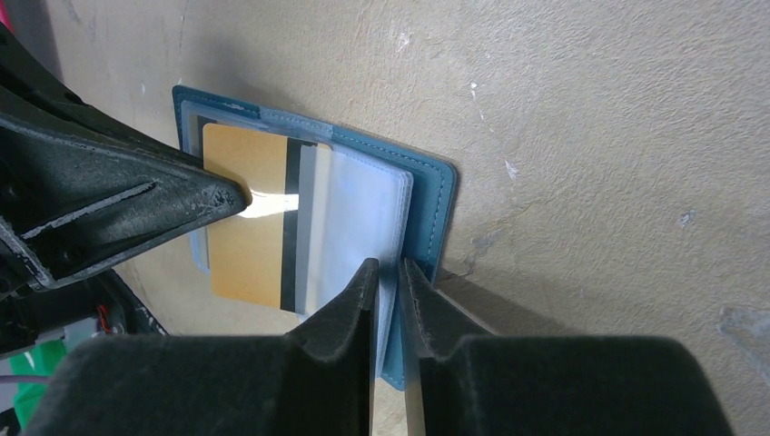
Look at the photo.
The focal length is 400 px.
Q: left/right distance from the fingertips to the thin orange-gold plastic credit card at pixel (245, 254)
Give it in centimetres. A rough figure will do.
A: 7 cm to the left
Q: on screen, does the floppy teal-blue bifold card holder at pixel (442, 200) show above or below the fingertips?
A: above
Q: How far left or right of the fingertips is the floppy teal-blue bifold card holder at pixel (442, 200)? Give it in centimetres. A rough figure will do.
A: 2 cm to the right
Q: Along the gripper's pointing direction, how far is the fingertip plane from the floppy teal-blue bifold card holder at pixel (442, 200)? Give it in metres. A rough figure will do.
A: 0.01 m
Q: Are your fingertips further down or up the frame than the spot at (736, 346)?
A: up
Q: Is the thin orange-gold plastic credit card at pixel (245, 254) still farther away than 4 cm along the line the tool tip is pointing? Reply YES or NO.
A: NO
